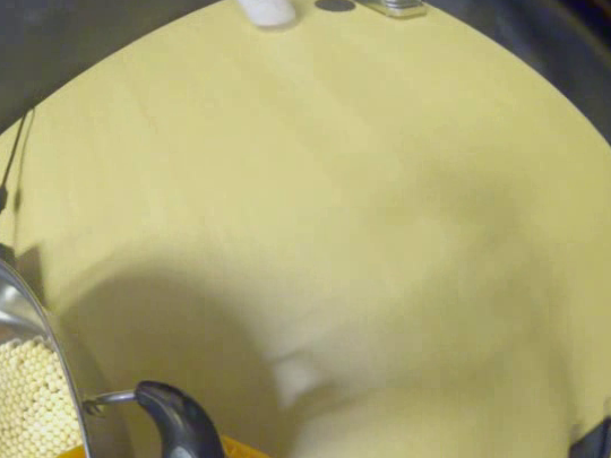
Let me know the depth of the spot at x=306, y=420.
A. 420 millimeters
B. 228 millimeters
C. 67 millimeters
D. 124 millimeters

B

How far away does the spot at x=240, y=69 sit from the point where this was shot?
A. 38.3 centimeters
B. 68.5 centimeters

A

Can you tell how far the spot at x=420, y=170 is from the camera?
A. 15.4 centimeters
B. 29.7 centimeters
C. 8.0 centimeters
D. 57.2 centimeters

B

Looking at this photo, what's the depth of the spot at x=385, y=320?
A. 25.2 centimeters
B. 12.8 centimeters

A

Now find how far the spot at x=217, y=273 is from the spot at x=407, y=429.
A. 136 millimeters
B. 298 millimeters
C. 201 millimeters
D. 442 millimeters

C

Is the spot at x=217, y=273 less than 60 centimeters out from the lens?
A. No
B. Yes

B

